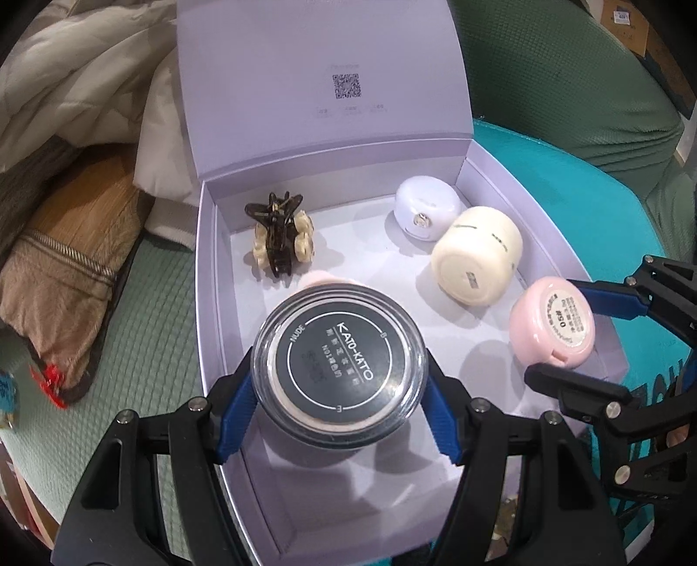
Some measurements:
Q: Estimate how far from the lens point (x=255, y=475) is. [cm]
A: 9.2
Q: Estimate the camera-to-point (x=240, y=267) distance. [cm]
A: 18.0
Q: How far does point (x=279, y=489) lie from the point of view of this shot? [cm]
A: 10.9
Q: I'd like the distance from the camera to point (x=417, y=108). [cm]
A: 16.6
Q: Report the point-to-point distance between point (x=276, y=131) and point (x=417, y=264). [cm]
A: 13.3
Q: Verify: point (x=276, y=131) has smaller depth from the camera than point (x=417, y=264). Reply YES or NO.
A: YES
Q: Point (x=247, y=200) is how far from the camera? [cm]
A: 17.7
